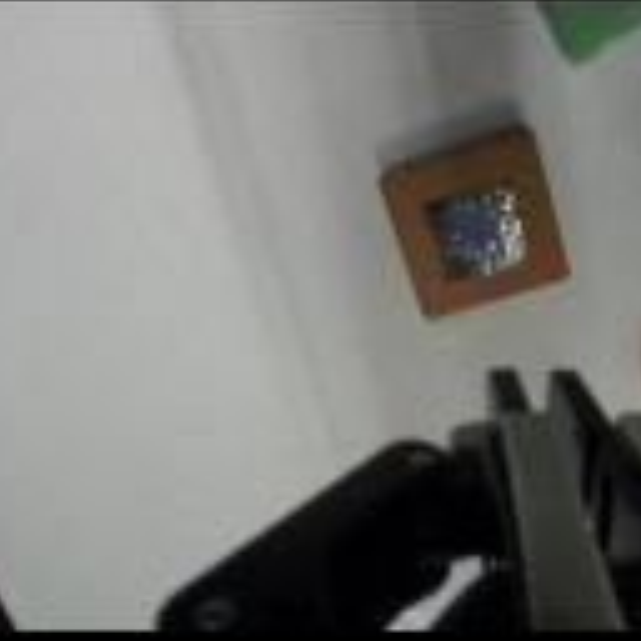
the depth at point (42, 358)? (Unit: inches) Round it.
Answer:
18
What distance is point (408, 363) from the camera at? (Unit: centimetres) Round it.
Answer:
41
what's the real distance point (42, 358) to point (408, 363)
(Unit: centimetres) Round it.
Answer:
26
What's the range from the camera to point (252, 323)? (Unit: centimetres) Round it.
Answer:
42
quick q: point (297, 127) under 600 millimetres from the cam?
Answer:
Yes.
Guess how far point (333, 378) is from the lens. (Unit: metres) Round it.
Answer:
0.42
